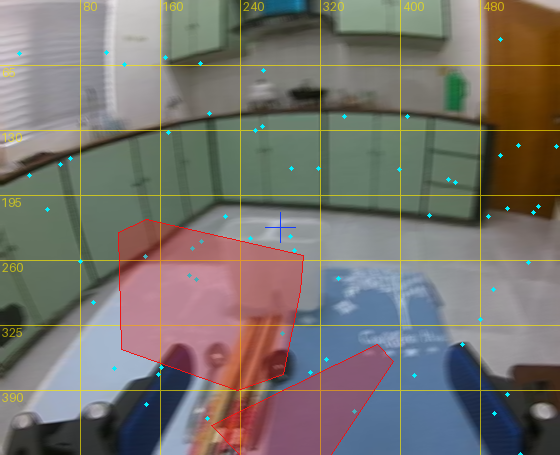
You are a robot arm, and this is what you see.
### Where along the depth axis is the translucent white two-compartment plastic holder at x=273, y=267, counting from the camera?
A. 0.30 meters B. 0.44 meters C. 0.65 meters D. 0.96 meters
B

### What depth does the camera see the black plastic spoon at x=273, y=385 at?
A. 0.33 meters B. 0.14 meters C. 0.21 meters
A

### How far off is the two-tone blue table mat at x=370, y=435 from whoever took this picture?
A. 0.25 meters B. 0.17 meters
A

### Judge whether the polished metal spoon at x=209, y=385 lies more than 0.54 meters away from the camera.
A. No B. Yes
A

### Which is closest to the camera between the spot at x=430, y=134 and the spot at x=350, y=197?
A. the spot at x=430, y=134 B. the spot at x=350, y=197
A

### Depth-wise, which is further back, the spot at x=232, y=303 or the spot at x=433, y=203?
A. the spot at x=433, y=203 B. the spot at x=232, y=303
A

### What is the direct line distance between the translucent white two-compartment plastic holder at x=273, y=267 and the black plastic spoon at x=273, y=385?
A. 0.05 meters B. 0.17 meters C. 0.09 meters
B

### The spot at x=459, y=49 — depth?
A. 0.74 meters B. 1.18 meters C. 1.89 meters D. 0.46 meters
C

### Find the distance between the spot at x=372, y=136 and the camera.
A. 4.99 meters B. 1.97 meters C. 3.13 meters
B

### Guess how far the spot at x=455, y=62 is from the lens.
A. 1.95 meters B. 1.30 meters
A

